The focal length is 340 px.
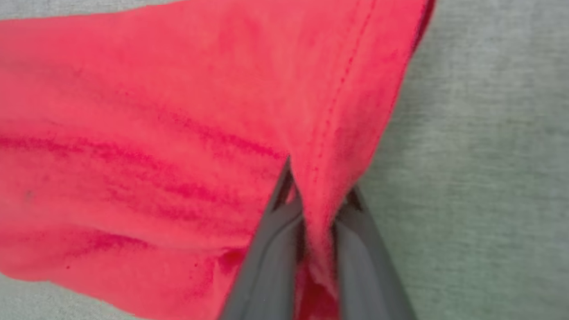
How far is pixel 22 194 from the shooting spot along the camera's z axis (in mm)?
176

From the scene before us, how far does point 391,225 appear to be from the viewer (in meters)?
0.119

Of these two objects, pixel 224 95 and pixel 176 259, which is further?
pixel 176 259

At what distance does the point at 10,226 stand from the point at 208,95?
0.490 ft

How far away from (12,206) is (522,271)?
0.233 m

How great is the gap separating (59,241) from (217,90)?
12.5 centimetres

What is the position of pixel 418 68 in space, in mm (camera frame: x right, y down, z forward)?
(46, -32, 112)

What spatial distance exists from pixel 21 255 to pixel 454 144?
223 mm

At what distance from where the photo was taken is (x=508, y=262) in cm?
10.6

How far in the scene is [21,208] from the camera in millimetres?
181

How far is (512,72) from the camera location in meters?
0.102

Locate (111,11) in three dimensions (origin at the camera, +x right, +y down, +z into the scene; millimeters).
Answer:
(-81, -70, 160)

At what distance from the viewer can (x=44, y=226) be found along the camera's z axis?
0.183 metres

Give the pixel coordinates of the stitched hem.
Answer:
(353,75)

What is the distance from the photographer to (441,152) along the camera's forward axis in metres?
0.111

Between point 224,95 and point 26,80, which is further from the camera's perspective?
point 26,80

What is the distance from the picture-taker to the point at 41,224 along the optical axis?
0.601ft

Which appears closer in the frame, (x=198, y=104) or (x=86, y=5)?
(x=198, y=104)
